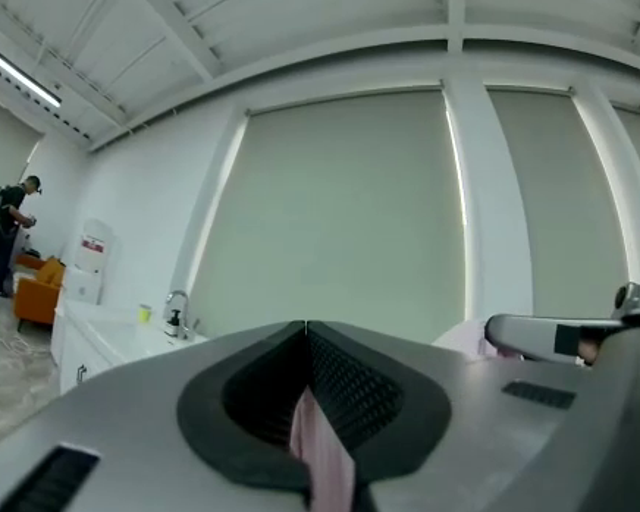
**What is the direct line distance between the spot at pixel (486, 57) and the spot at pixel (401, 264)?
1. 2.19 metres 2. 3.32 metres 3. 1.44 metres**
3

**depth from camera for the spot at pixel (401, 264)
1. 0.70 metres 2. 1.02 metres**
2

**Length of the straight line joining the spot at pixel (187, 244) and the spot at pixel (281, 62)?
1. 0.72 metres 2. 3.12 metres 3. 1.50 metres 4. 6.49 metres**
3

